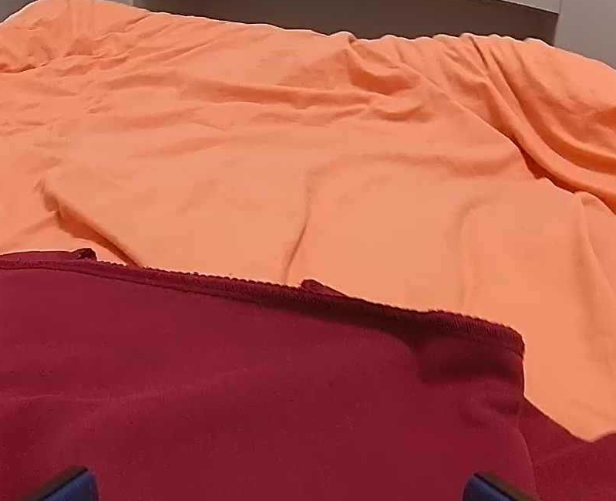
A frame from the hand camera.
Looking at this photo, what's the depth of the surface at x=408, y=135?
Approx. 0.723 meters

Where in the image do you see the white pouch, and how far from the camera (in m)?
Can't see any white pouch

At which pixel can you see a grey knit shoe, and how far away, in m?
Grey knit shoe not found

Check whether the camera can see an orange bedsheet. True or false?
True

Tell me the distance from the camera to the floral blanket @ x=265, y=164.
Floral blanket not visible

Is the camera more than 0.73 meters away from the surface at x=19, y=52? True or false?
True

